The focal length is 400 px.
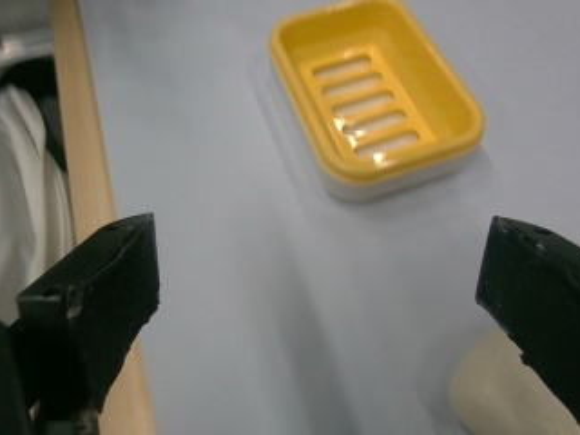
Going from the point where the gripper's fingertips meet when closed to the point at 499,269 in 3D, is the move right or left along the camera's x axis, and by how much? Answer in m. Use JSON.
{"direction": "right", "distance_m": 0.041}

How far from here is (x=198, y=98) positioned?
0.274 meters

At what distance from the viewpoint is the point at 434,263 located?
220 millimetres

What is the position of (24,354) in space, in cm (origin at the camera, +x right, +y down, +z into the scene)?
(-4.1, 2.1, 6.0)

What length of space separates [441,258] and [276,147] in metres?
0.120

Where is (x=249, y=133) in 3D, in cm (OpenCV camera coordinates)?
(-2.7, -5.6, 26.1)

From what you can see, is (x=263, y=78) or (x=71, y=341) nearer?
(x=71, y=341)

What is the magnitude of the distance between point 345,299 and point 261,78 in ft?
0.548

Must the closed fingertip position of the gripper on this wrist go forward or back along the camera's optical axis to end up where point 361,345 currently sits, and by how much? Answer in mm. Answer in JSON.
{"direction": "forward", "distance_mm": 89}

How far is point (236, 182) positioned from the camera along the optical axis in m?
0.245

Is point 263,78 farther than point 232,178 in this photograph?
Yes

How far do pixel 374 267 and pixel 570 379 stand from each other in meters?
0.149

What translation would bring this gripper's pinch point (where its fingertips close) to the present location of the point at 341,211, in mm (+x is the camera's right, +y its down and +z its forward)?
(25, -10, 122)

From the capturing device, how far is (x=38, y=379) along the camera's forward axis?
0.061 meters

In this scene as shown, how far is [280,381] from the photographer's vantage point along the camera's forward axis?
195 millimetres

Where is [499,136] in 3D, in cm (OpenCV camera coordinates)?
(13.4, -5.2, 25.6)

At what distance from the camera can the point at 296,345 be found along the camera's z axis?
0.663 ft

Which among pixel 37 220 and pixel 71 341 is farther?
pixel 37 220

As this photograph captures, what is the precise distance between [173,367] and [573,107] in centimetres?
29.6

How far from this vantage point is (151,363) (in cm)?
19.9

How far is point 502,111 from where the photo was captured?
0.265 meters

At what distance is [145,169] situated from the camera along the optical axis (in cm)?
25.0

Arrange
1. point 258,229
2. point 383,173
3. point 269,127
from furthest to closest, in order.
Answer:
1. point 269,127
2. point 258,229
3. point 383,173

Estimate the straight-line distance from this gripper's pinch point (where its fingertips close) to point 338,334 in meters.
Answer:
0.108

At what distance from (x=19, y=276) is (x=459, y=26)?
357 mm

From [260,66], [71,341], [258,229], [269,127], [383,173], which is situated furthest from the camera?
[260,66]

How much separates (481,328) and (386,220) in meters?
0.075
